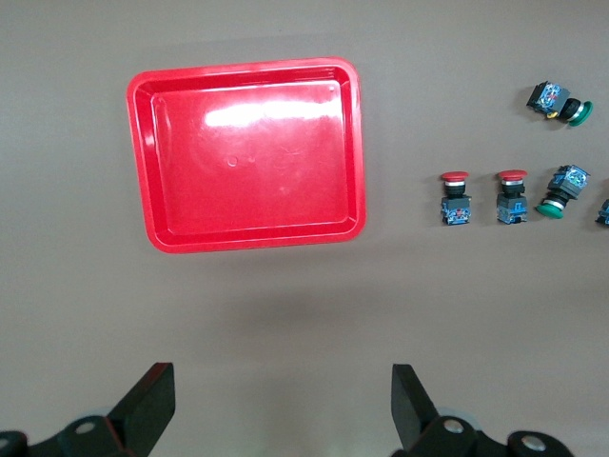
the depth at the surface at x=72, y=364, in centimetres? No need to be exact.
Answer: 62 cm, roughly.
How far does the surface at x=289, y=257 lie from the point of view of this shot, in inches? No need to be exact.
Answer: Somewhere near 23 in.
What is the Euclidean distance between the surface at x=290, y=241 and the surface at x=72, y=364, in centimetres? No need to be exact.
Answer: 44 cm
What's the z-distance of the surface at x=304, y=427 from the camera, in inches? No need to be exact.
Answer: That's 26 in.
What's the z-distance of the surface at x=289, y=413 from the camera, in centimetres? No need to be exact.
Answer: About 64 cm.
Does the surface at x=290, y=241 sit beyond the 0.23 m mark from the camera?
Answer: yes
